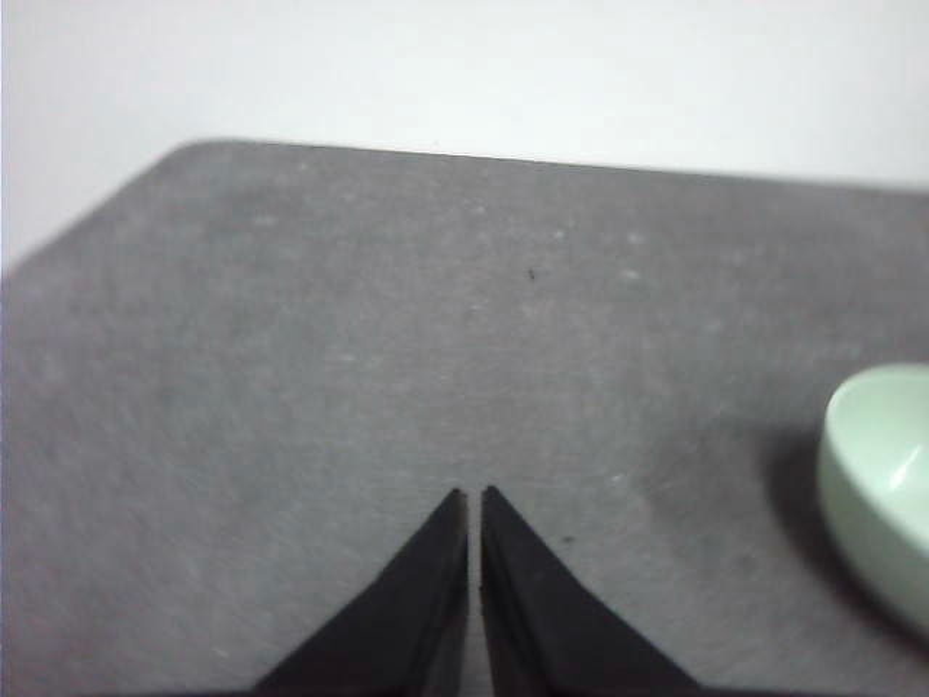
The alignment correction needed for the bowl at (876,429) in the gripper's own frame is 18 cm right and 7 cm down.
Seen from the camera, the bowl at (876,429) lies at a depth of 30 cm.
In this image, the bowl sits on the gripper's right.
